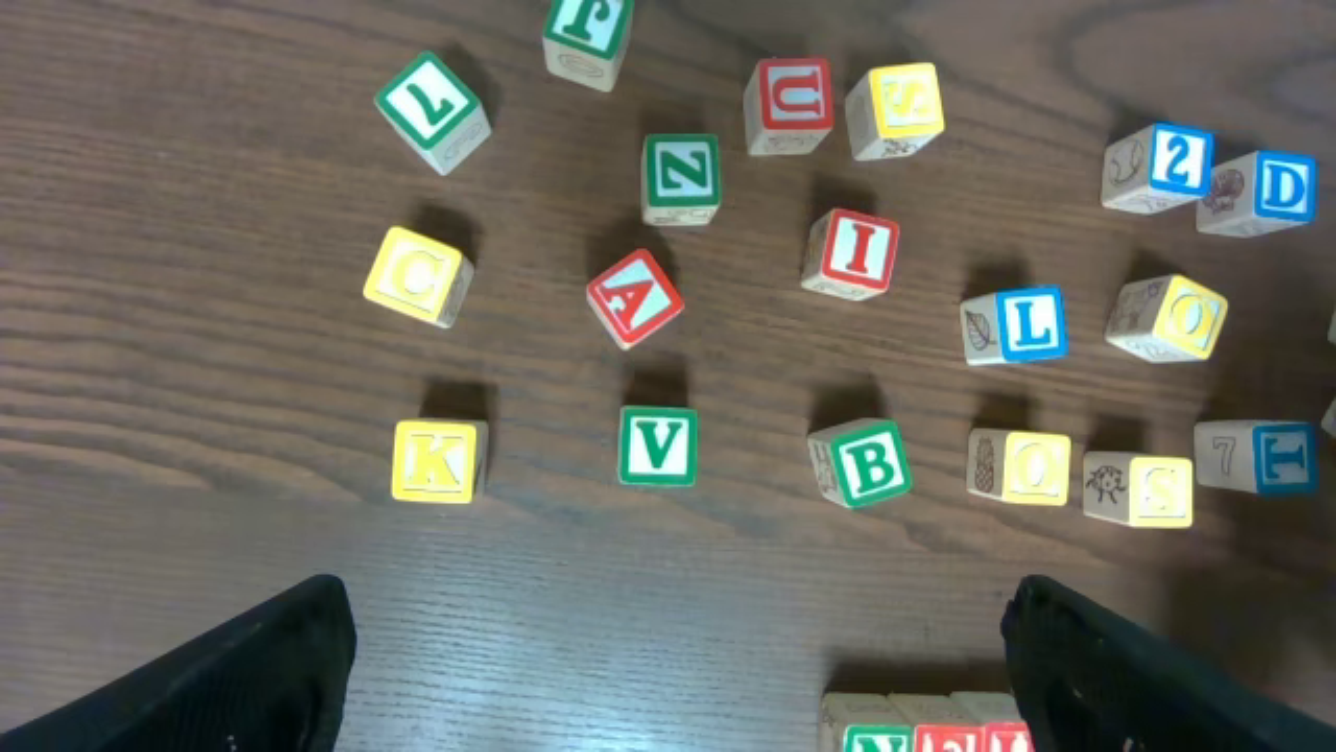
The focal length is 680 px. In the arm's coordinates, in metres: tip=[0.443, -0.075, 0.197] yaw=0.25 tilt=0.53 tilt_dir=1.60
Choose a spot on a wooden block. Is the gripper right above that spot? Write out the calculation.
Wooden block: pixel (420, 278)
Where the gripper would land: (608, 482)
Error right in the picture ≈ -0.074 m
Error up in the picture ≈ 0.080 m
Picture right, in the arm's axes = (cos(yaw), sin(yaw)) = (cos(0.25), sin(0.25)) = (0.969, 0.247)
Picture up, in the arm's axes = (-sin(yaw), cos(yaw)) = (-0.247, 0.969)
Move = error right * picture right + error up * picture up = -0.074 * (0.969, 0.247) + 0.080 * (-0.247, 0.969) = (-0.091, 0.059) m
New position = tip + move = (0.443, -0.075) + (-0.091, 0.059) = (0.352, -0.016) m
Distance to move = sqrt((-0.091)^2 + 0.059^2) = 0.108 m
Lined up (within 0.02 m)? 0.108 >= 0.02, so no
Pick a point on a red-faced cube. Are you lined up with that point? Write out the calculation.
Red-faced cube: pixel (633, 295)
Where the gripper would land: (608, 482)
Error right in the picture ≈ 0.008 m
Error up in the picture ≈ 0.075 m
Picture right, in the arm's axes = (cos(yaw), sin(yaw)) = (cos(0.25), sin(0.25)) = (0.969, 0.247)
Picture up, in the arm's axes = (-sin(yaw), cos(yaw)) = (-0.247, 0.969)
Move = error right * picture right + error up * picture up = 0.008 * (0.969, 0.247) + 0.075 * (-0.247, 0.969) = (-0.011, 0.075) m
New position = tip + move = (0.443, -0.075) + (-0.011, 0.075) = (0.432, 0.000) m
Distance to move = sqrt((-0.011)^2 + 0.075^2) = 0.076 m
Lined up (within 0.02 m)? 0.076 >= 0.02, so no
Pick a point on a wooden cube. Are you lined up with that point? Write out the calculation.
Wooden cube: pixel (892, 103)
Where the gripper would land: (608, 482)
Error right in the picture ≈ 0.114 m
Error up in the picture ≈ 0.160 m
Picture right, in the arm's axes = (cos(yaw), sin(yaw)) = (cos(0.25), sin(0.25)) = (0.969, 0.247)
Picture up, in the arm's axes = (-sin(yaw), cos(yaw)) = (-0.247, 0.969)
Move = error right * picture right + error up * picture up = 0.114 * (0.969, 0.247) + 0.160 * (-0.247, 0.969) = (0.071, 0.183) m
New position = tip + move = (0.443, -0.075) + (0.071, 0.183) = (0.514, 0.108) m
Distance to move = sqrt(0.071^2 + 0.183^2) = 0.196 m
Lined up (within 0.02 m)? 0.196 >= 0.02, so no
